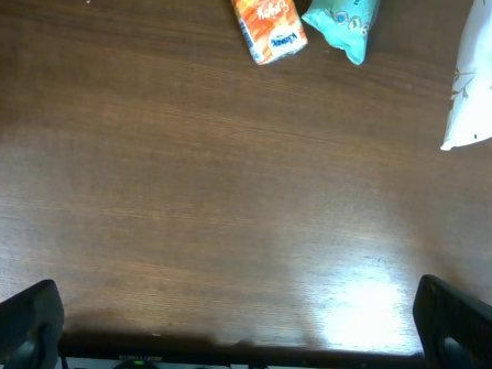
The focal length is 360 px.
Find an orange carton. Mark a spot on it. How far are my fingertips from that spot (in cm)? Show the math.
Where the fingertips would meet: pixel (237, 297), depth ≈ 9.5 cm
Orange carton: pixel (263, 3), depth ≈ 34.0 cm
Ahead = object depth − fingertip depth = 34.0 − 9.5 = 24.5 cm
Right of the fingertips ≈ 2.3 cm
Down from the fingertips ≈ -19.3 cm
Straight-line distance = √(ahead² + right² + down²) = √(24.5² + 2.3² + (-19.3)²) = 31.3 cm
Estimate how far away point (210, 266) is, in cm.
39.5
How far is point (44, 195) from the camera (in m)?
0.358
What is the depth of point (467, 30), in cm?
27.4
